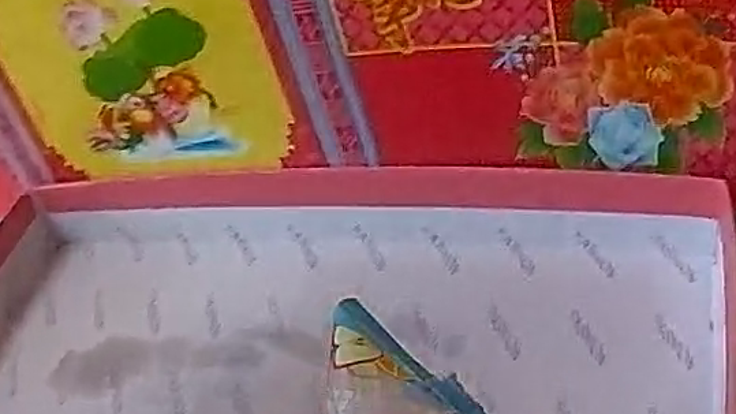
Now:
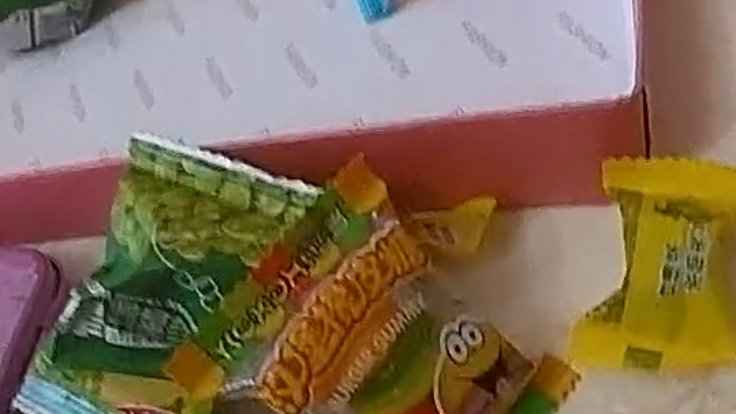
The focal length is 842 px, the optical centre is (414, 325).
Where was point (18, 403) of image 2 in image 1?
out of view
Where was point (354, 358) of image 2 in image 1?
out of view
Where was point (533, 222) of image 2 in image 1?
out of view
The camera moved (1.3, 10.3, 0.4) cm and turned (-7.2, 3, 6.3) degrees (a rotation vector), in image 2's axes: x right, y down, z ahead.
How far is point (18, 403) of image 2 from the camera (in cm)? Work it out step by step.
In image 1: out of view, so can't triangulate
Depth: about 17.4 cm
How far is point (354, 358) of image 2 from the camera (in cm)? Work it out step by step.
In image 1: out of view, so can't triangulate
Depth: about 14.1 cm
